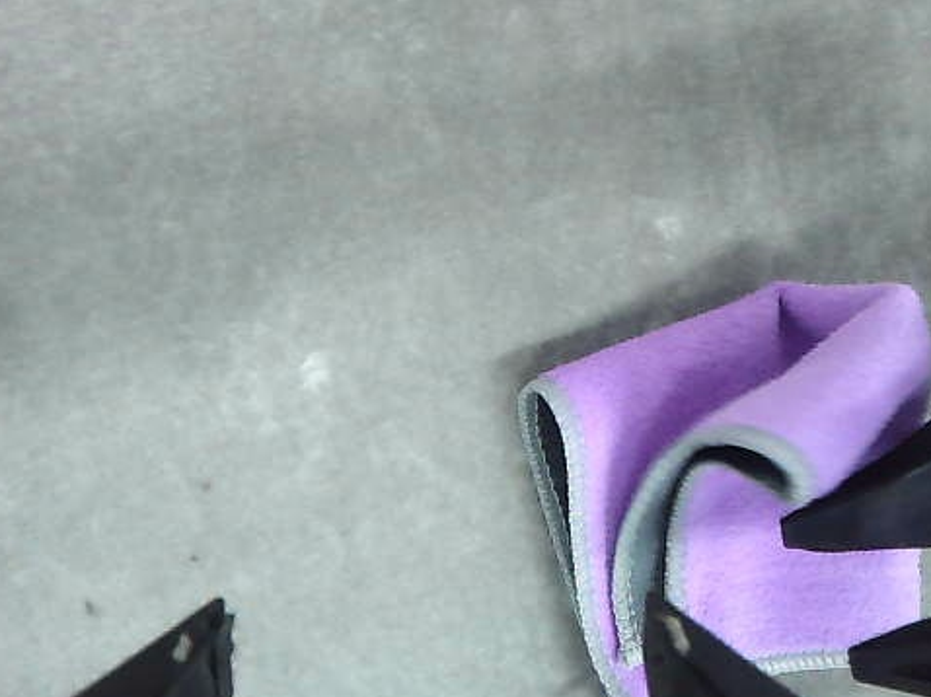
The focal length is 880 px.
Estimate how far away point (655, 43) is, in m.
0.29
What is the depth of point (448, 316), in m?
0.27
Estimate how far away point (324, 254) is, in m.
0.26
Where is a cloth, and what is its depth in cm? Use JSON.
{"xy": [678, 491], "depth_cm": 27.0}
